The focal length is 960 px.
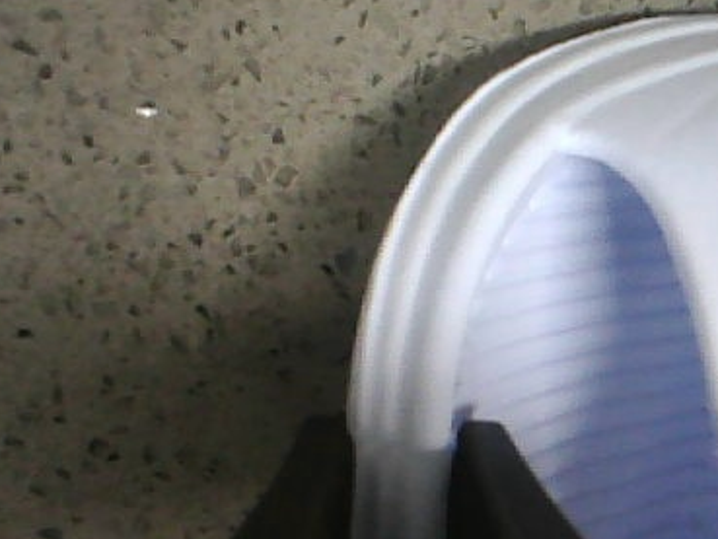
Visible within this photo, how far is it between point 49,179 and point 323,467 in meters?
0.062

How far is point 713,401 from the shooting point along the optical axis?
0.364 feet

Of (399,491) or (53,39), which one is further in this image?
(53,39)

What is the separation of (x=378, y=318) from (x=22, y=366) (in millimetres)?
54

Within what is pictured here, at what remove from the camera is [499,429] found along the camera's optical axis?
0.369 ft

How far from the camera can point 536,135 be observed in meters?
0.121

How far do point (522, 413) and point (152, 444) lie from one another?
53mm

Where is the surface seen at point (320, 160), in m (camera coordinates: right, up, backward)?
(-0.006, 0.016, -0.143)

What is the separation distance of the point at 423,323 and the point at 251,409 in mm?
42

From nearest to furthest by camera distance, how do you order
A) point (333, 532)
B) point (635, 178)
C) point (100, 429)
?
point (333, 532) < point (635, 178) < point (100, 429)

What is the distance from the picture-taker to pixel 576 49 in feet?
0.449

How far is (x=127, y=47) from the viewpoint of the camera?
5.34 inches

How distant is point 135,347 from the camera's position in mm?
138

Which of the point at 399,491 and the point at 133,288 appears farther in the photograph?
the point at 133,288

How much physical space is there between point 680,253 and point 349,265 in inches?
1.99

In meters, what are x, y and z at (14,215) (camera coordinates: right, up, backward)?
(-0.047, 0.008, -0.134)

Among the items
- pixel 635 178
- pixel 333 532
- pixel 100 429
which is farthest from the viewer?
pixel 100 429

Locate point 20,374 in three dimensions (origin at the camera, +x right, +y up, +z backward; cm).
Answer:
(-4.6, -1.4, -13.5)

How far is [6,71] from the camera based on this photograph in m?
0.132

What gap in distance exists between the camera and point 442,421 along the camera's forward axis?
0.107 m

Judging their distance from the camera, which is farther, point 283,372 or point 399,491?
point 283,372

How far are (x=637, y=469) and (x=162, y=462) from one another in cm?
6.6

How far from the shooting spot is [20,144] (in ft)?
0.437
